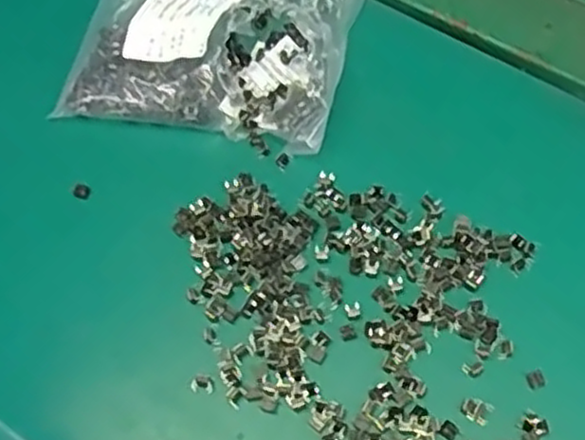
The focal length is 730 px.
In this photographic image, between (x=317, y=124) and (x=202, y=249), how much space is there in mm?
83

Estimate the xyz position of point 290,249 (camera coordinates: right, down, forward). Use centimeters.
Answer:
(0.0, 1.5, 34.6)

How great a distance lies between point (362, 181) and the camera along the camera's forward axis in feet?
1.212

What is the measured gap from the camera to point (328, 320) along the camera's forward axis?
328 millimetres

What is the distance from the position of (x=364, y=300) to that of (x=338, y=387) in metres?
0.042

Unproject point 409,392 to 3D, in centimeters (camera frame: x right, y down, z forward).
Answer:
(5.0, 7.4, 30.6)

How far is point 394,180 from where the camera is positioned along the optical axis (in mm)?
372

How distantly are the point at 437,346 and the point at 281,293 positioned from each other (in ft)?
0.244

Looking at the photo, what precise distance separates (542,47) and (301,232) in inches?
6.75

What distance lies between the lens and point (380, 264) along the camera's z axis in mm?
338

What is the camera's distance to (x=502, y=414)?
0.300m

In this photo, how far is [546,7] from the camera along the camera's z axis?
407mm

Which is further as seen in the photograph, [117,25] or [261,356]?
[117,25]

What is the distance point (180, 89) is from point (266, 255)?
10.3 cm

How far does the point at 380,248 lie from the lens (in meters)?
0.341

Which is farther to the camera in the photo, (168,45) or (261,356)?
(168,45)

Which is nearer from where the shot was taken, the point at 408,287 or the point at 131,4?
the point at 408,287

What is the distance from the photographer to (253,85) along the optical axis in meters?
0.395

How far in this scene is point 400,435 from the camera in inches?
11.69

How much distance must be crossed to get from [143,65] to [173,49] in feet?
0.060

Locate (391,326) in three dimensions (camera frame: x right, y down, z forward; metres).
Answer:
(0.044, 0.048, 0.321)
